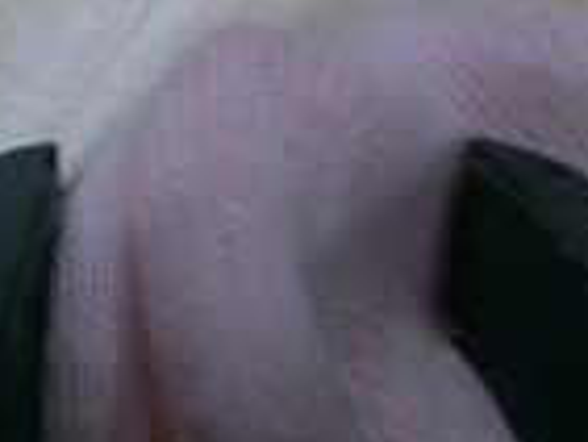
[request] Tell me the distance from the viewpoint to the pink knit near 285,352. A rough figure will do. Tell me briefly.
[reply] 87mm, roughly.
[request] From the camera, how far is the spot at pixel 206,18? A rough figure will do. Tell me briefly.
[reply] 123mm from the camera.
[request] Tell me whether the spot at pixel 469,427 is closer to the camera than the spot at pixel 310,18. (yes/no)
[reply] yes
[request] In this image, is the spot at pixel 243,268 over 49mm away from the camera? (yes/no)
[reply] yes
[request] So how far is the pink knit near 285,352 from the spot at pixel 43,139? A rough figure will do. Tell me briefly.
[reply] My estimate is 52mm.
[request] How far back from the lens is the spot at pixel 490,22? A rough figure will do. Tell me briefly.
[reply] About 106mm.
